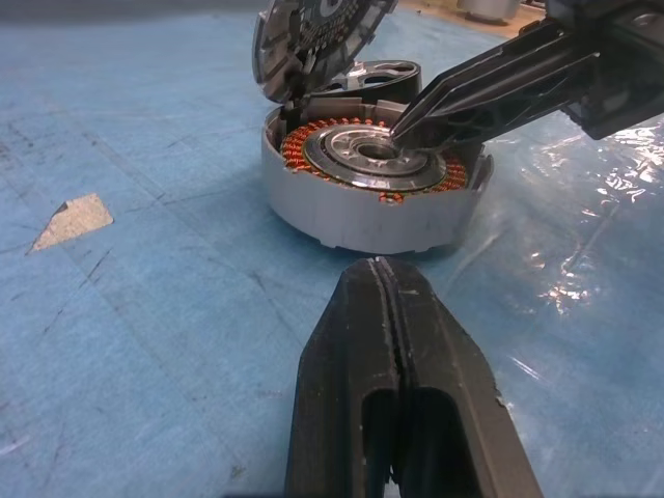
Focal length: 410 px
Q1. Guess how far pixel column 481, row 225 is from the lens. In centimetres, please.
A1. 18.5 centimetres

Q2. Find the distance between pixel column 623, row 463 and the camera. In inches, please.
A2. 4.1 inches

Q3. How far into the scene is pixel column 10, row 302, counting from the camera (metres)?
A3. 0.122 metres

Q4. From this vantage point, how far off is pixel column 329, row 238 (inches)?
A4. 5.7 inches

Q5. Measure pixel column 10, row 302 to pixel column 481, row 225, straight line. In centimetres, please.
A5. 17.9 centimetres

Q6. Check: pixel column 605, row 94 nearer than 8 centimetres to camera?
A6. no

